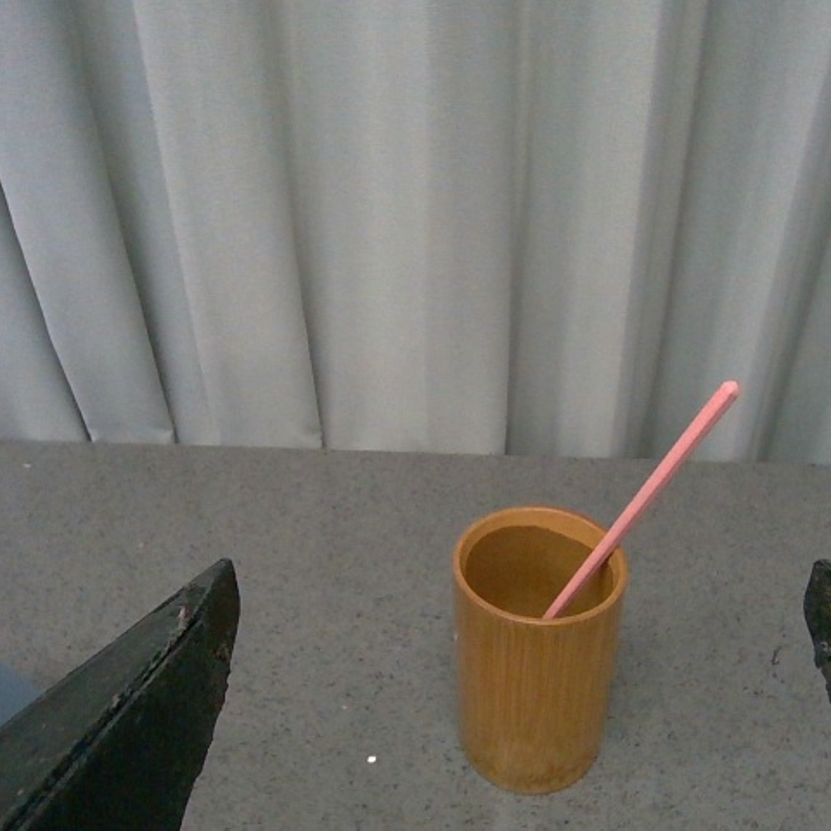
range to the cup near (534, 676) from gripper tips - 0.230 m.
